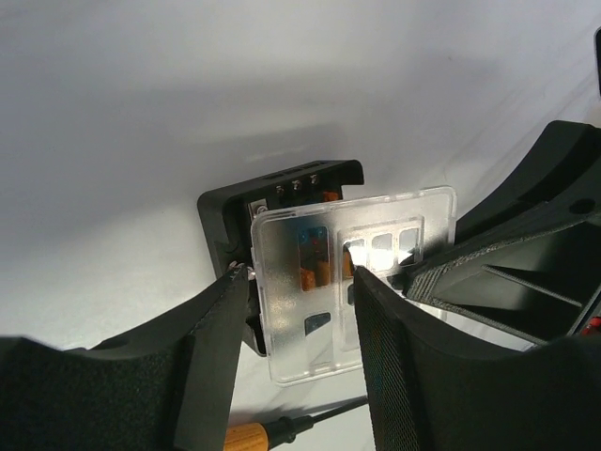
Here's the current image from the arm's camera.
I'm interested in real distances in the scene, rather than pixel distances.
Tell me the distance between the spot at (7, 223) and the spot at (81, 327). Approx. 5.4 centimetres.
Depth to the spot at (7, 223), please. Approx. 14.5 centimetres.
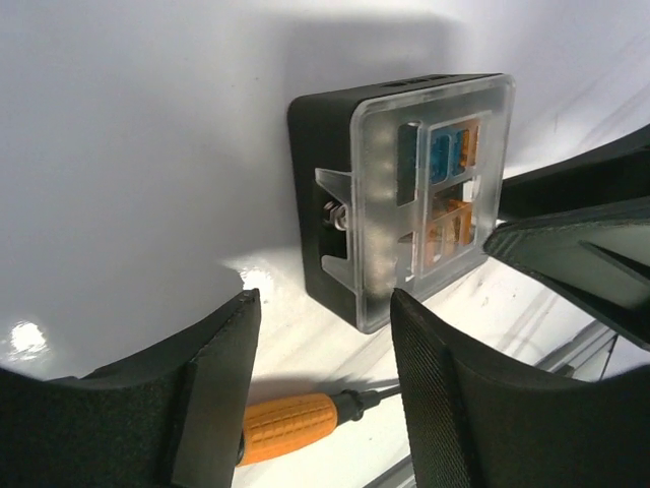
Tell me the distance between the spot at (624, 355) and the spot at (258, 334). Approx. 72.5 centimetres.
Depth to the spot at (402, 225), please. Approx. 14.4 centimetres.
